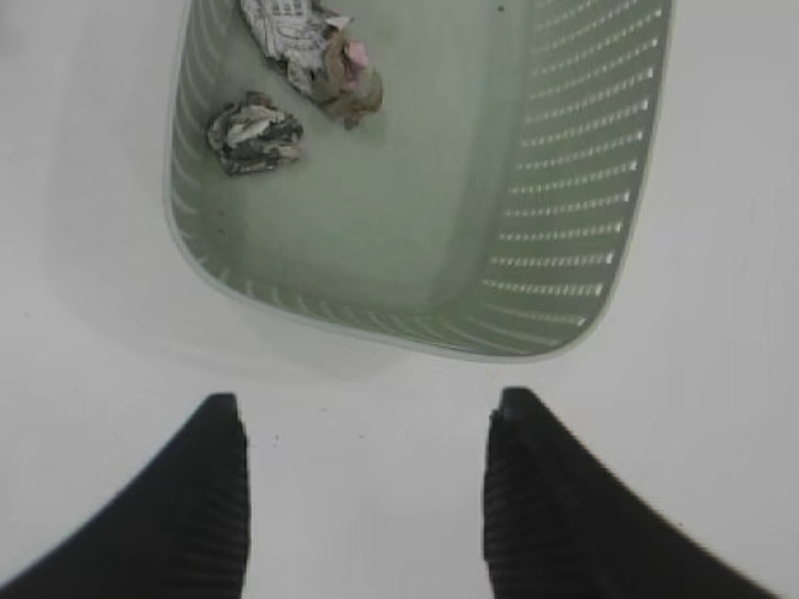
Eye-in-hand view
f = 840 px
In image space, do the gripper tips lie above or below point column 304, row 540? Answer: In the photo, the gripper tips are above point column 304, row 540.
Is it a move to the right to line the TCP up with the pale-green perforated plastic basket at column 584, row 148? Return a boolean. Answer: True
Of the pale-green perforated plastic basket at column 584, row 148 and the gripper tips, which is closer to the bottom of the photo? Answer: The gripper tips are nearer the bottom of the photo than the pale-green perforated plastic basket at column 584, row 148.
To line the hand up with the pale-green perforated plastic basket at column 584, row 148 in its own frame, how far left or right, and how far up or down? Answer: Move 88 millimeters to the right and 30 millimeters down.
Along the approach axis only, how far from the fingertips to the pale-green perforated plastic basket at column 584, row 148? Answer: Looks like 206 millimeters.
